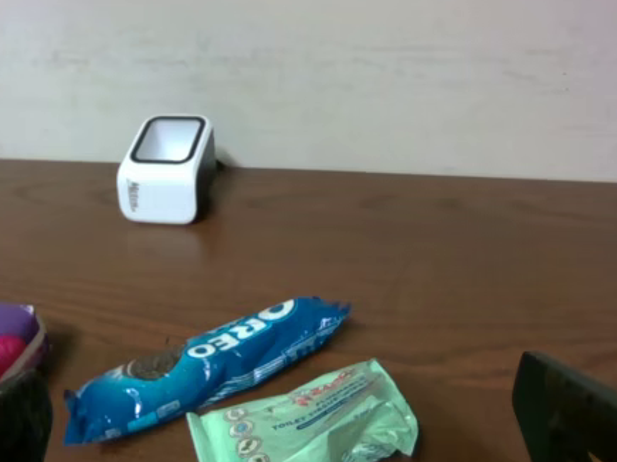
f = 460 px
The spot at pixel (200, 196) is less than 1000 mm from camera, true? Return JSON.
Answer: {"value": true}
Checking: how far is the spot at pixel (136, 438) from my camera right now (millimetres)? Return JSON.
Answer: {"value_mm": 267}
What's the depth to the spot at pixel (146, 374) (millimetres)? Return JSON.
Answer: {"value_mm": 269}
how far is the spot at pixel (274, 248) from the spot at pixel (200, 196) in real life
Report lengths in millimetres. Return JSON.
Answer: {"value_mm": 108}
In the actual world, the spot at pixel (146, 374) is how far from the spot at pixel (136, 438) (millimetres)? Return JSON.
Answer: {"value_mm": 39}
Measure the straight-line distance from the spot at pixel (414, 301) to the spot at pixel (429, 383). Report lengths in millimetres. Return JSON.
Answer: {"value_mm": 86}
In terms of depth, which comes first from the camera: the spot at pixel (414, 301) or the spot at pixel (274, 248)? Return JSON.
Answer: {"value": "spot at pixel (414, 301)"}
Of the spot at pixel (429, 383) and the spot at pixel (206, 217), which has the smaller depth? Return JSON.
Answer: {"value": "spot at pixel (429, 383)"}
